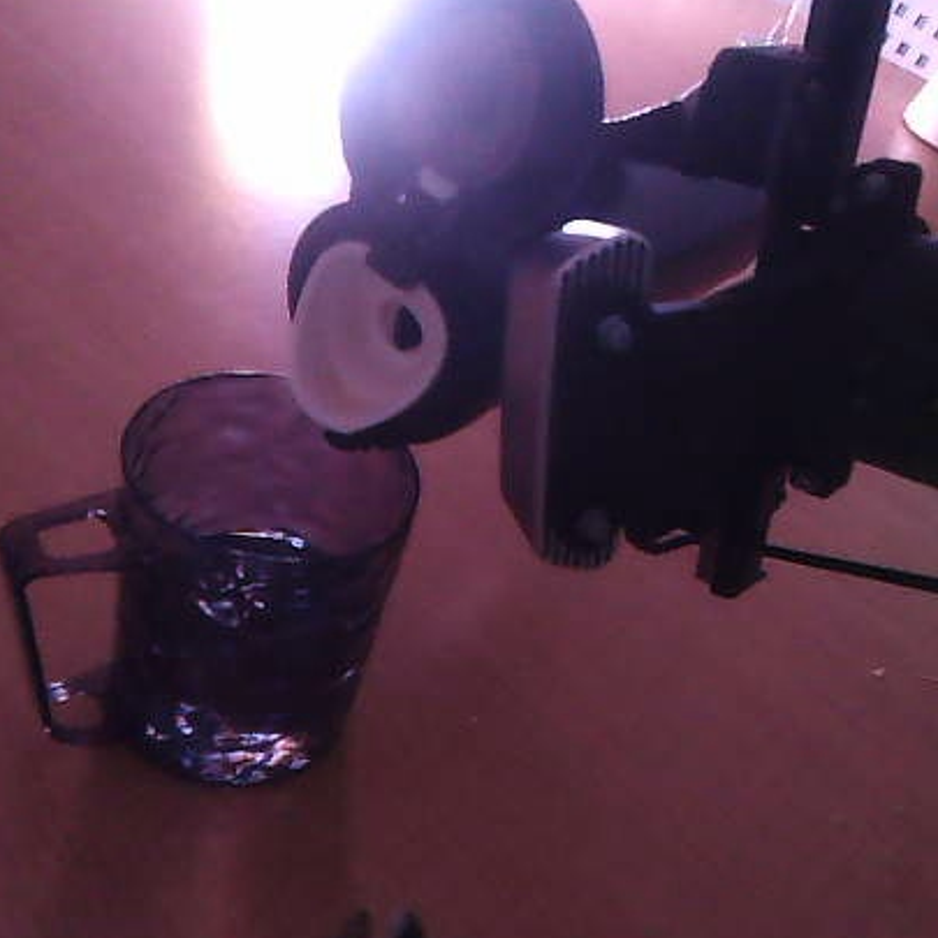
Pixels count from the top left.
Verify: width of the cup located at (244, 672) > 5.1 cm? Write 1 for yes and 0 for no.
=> 1
